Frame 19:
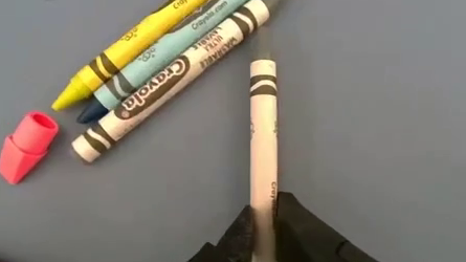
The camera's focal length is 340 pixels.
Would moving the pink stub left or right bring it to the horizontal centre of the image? Right
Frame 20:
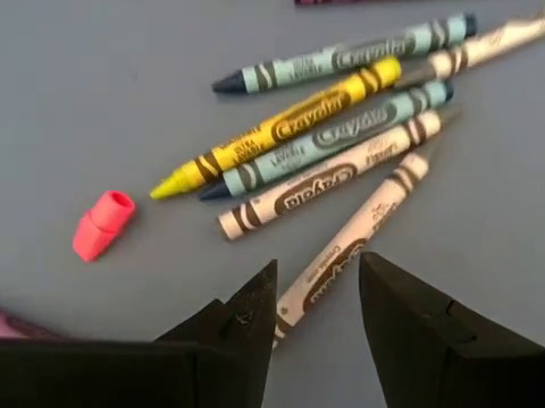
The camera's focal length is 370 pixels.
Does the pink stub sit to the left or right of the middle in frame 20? Left
